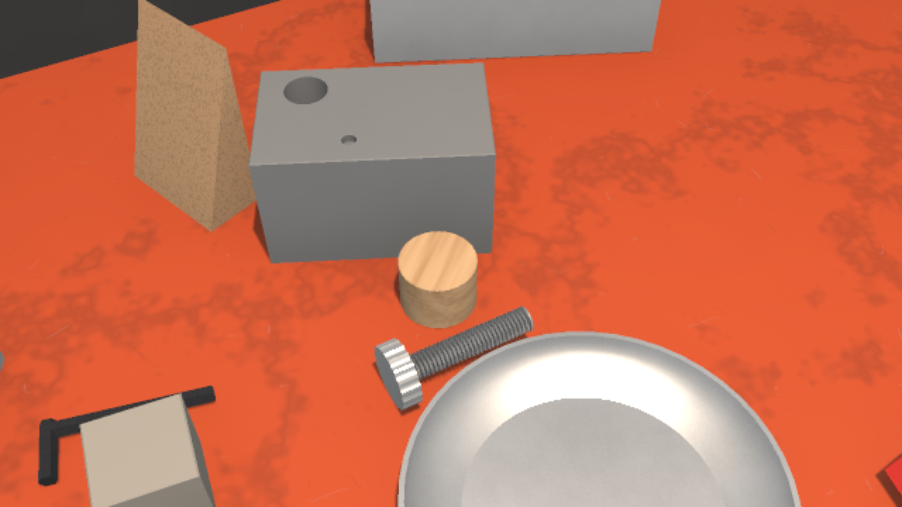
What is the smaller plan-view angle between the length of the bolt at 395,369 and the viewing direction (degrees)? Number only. 63
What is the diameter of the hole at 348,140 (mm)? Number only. 7
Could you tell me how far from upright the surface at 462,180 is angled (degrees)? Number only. 0
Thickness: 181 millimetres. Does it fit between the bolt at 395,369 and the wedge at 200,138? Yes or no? no
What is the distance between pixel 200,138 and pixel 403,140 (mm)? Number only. 104
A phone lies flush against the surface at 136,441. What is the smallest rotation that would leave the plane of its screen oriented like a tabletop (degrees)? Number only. 0
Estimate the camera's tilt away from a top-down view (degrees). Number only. 42
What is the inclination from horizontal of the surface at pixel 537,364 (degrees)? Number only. 33
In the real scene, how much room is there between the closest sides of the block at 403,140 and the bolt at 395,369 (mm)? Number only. 48
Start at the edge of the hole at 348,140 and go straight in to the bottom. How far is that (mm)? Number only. 4
